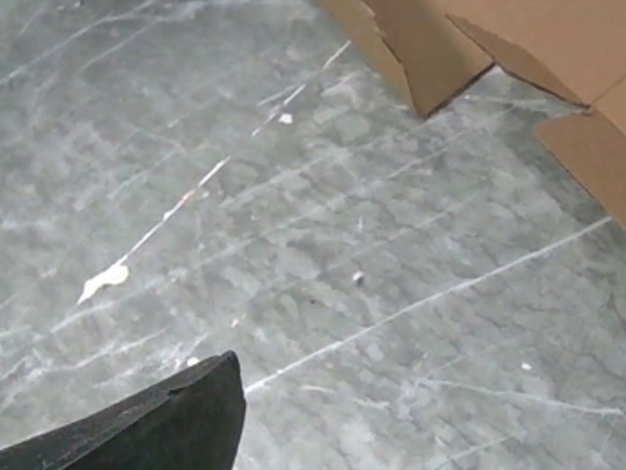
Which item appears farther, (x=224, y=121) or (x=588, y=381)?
(x=224, y=121)

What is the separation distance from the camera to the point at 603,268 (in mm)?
337

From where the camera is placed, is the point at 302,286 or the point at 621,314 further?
the point at 302,286

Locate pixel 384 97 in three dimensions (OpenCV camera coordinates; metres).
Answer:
(0.040, -0.074, 0.433)

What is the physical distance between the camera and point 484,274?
36.3cm

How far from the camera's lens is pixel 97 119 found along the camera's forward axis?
0.53 m

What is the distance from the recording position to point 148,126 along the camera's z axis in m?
0.50

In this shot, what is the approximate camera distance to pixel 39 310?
483 mm

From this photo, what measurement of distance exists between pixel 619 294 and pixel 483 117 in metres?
0.12

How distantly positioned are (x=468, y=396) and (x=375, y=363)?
0.05 m

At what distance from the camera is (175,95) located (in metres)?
0.51

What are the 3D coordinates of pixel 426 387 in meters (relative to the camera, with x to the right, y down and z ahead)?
(0.051, 0.069, 0.354)

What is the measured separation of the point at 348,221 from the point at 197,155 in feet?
0.37

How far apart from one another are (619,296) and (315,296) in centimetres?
15.1

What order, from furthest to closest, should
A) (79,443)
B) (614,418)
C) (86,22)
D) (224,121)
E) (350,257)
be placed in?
(86,22)
(224,121)
(350,257)
(614,418)
(79,443)

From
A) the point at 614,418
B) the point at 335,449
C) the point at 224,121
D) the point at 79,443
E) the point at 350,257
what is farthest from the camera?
the point at 224,121

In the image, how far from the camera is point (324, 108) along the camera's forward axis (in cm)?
44.8

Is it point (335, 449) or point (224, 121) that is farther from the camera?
point (224, 121)

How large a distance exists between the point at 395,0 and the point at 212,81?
0.391ft

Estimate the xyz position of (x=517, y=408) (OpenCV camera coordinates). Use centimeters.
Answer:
(8.8, 7.5, 33.0)

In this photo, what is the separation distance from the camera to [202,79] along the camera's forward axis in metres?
0.50

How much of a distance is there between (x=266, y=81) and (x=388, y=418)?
21.6 cm

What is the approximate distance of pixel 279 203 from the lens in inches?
17.19
